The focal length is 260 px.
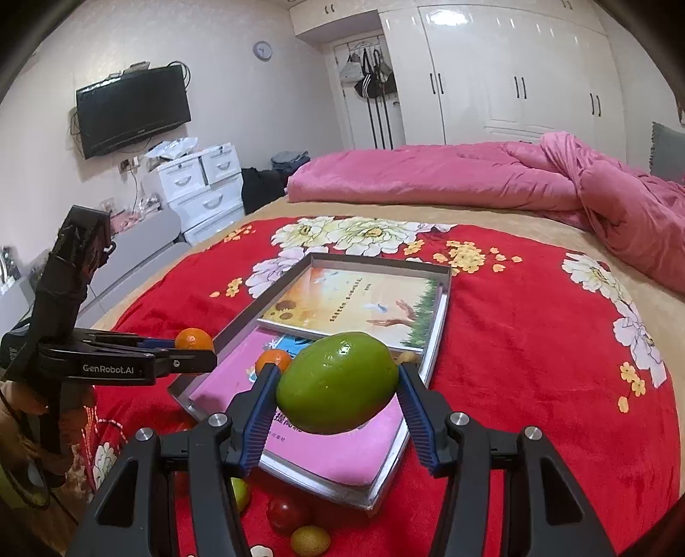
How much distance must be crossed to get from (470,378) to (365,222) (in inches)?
15.91

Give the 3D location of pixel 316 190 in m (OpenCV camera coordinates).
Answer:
(-0.073, -0.350, 0.787)

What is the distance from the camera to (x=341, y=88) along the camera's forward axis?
2592 millimetres

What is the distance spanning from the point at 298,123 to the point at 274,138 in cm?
44.4

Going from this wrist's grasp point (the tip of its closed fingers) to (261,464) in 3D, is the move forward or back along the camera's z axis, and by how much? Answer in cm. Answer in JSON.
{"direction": "forward", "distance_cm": 2.5}

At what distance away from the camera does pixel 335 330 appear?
0.289 metres

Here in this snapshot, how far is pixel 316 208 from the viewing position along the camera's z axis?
75.3 cm

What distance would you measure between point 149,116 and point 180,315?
1.569m

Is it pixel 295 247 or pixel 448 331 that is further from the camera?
pixel 295 247

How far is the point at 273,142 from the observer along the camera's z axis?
2111mm

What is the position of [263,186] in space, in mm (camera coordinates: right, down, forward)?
(-506, -761, 1591)

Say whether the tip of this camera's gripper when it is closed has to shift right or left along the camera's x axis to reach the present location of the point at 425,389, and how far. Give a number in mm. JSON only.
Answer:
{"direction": "right", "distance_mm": 31}

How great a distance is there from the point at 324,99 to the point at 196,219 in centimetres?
248.2

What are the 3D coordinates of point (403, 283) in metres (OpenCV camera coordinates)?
(0.086, -0.022, 0.346)

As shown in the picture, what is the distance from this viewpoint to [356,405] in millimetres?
97

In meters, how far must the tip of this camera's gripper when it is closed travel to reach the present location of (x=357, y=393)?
0.033

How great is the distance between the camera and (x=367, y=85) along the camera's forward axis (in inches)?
94.63

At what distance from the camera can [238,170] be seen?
1.456 m

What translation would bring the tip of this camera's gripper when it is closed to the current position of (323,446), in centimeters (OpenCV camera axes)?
(-1.4, 8.2, 6.1)

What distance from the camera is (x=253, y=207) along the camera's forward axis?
1593mm

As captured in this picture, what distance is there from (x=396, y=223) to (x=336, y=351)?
461 mm

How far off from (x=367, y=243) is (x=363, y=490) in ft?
1.310

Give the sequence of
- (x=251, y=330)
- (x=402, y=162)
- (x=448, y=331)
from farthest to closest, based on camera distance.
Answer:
(x=402, y=162) → (x=251, y=330) → (x=448, y=331)

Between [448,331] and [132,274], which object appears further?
[132,274]

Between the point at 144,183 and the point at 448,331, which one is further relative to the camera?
the point at 144,183

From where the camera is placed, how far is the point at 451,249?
1.321 ft

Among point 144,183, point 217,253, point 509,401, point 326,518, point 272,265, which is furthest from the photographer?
point 144,183
